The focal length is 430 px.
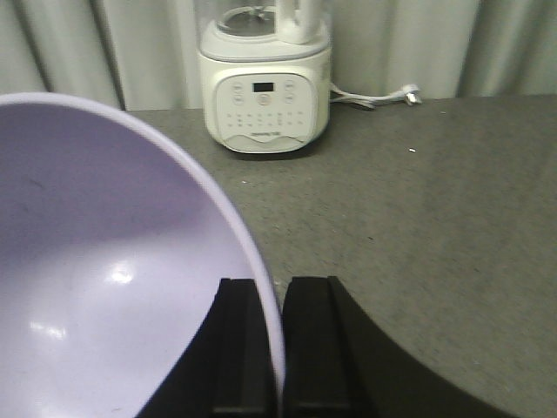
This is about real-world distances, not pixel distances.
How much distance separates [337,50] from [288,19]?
18.7 cm

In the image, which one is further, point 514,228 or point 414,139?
point 414,139

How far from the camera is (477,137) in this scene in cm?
72.5

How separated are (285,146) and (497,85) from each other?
44.4cm

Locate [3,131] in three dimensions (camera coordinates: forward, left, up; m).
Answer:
(0.120, 0.076, 0.018)

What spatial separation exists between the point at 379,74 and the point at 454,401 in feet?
2.626

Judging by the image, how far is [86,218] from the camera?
152mm

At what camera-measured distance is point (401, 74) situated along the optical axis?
80.3cm

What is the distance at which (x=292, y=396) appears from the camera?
7.5 cm

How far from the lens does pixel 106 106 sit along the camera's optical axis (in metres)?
0.112

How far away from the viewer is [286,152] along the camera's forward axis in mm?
707

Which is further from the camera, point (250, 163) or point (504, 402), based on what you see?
point (250, 163)

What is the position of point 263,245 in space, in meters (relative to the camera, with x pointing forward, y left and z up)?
(0.554, 0.022, -0.062)

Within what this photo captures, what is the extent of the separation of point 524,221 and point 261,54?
0.412 meters

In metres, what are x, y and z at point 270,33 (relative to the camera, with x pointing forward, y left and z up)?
(0.623, 0.015, 0.235)

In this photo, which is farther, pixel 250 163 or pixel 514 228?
pixel 250 163

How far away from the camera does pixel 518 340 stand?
443 mm

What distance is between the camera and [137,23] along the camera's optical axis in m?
0.741

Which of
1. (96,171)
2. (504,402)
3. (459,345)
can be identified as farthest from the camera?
(459,345)

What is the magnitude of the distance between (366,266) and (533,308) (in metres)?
0.178

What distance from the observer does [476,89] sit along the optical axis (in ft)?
2.721

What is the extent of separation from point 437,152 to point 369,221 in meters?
0.202

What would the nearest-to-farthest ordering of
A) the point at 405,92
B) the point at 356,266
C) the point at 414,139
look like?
the point at 356,266 < the point at 414,139 < the point at 405,92
